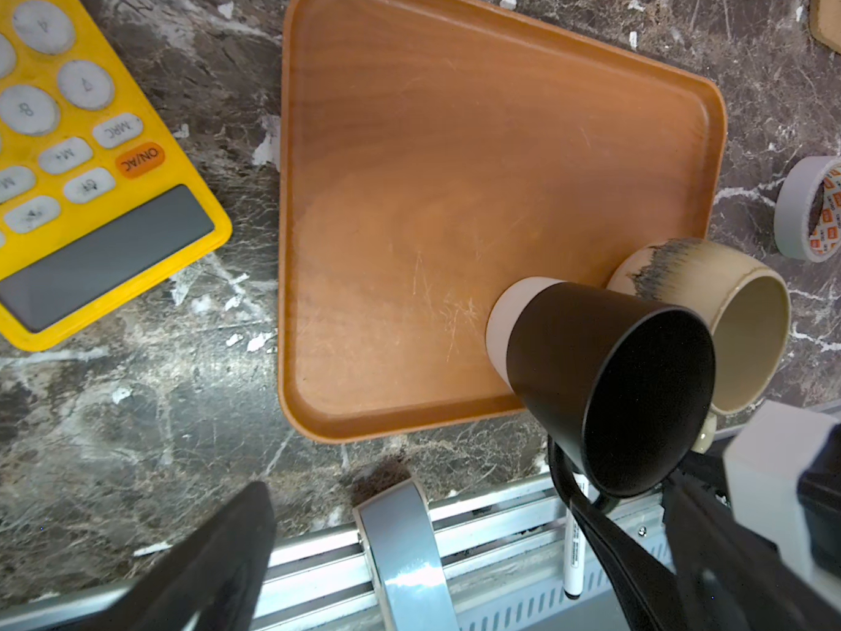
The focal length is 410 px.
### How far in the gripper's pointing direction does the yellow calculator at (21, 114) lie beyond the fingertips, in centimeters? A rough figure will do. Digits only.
9

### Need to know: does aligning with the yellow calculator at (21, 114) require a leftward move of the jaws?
yes

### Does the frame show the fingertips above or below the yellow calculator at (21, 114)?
below

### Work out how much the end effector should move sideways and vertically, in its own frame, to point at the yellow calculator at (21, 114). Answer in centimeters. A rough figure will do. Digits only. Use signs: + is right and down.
(-15, -7)

